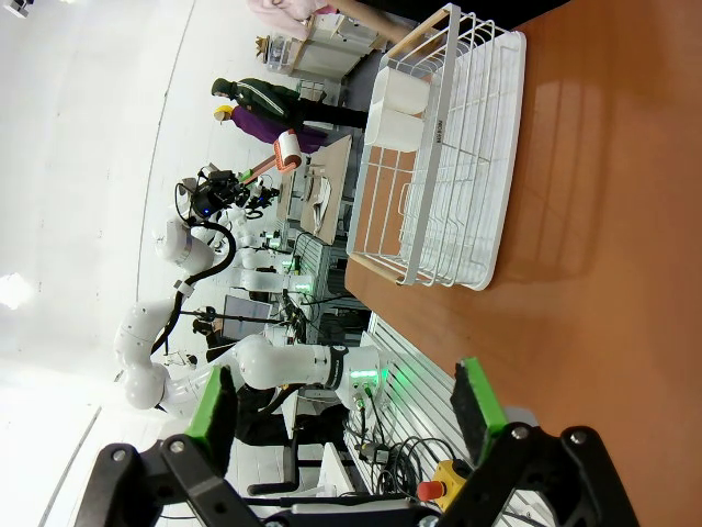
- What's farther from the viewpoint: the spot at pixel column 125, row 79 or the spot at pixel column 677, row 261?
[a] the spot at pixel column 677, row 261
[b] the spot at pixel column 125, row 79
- b
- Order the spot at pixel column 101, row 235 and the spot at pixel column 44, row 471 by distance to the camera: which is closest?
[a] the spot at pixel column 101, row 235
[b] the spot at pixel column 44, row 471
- b
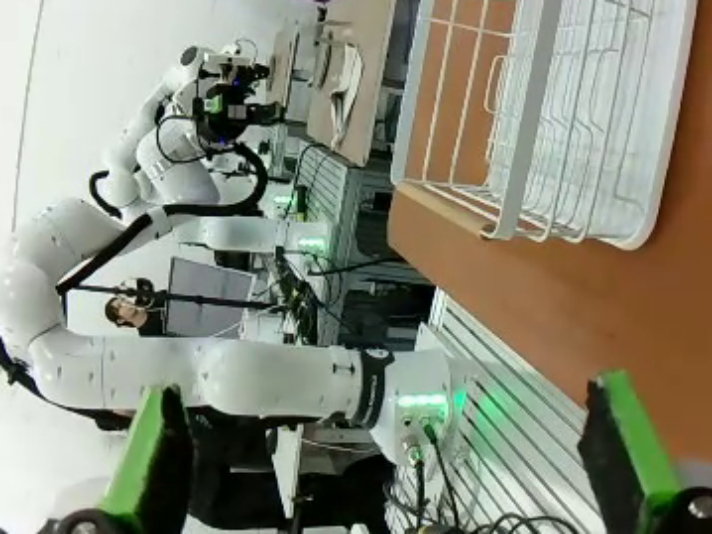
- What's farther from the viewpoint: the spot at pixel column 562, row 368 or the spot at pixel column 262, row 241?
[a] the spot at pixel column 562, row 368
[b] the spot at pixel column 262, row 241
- b
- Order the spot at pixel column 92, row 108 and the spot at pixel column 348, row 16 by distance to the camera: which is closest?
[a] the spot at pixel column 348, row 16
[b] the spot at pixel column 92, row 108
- a
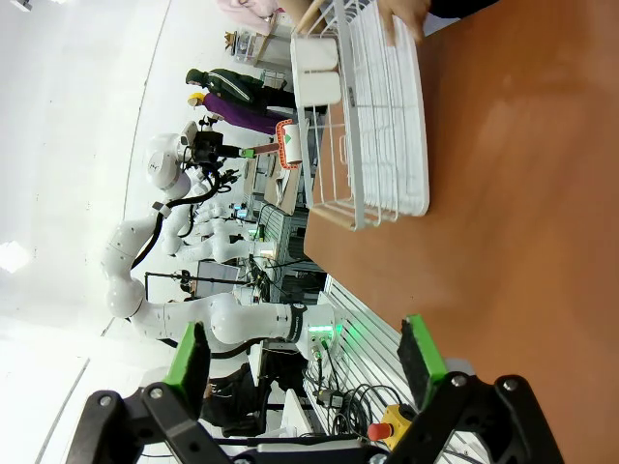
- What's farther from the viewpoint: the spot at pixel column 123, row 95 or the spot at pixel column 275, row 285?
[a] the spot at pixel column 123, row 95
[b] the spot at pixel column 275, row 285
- a
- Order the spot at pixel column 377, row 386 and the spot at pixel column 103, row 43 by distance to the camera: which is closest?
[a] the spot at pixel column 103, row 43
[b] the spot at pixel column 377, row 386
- b
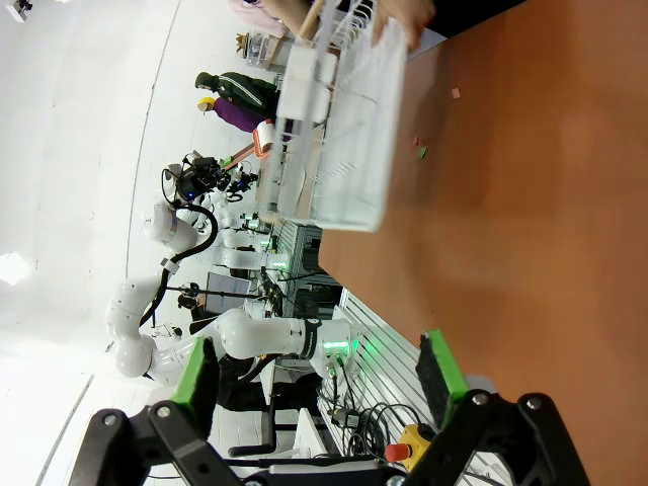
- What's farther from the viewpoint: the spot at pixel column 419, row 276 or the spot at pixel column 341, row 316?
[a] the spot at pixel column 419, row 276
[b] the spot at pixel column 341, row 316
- b
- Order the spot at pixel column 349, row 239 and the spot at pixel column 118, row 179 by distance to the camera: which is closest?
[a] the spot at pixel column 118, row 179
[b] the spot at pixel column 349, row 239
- b
